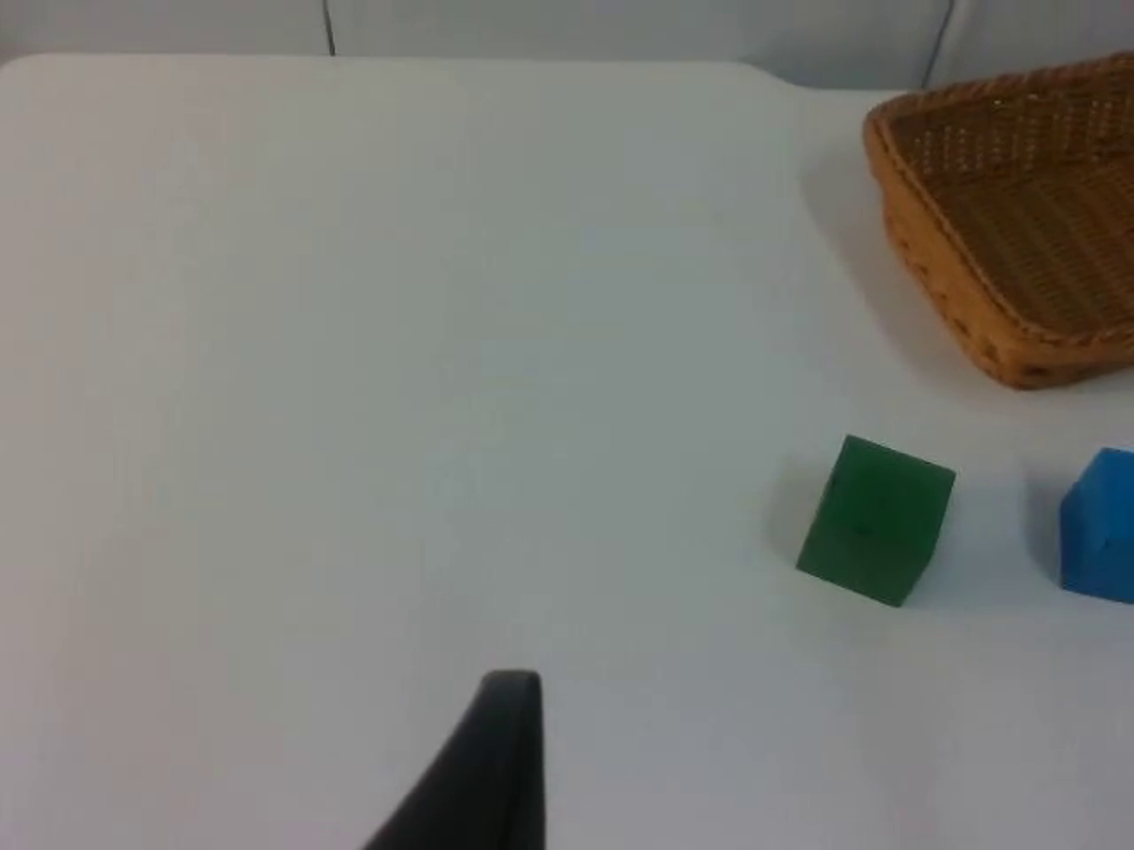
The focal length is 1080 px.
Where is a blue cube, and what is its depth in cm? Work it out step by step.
Position in the image: (1095, 512)
Endpoints: (1096, 457), (1096, 595)
Size in pixels = 595 − 457 = 138 px
Actual size ≈ 6.3 cm
Depth = focal length × actual size ÷ size in pixels = 1080 × 6.3 ÷ 138 = 49.3 cm
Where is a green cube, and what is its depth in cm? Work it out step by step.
Position in the image: (872, 539)
Endpoints: (852, 589), (905, 453)
Size in pixels = √((905 − 852)² + (589 − 453)²) = 146 px
Actual size ≈ 6.5 cm
Depth = focal length × actual size ÷ size in pixels = 1080 × 6.5 ÷ 146 = 48.1 cm
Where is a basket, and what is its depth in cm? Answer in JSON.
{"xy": [1005, 172], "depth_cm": 65.0}
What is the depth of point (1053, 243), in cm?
62.3
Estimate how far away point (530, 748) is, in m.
0.10
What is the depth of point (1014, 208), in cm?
63.8
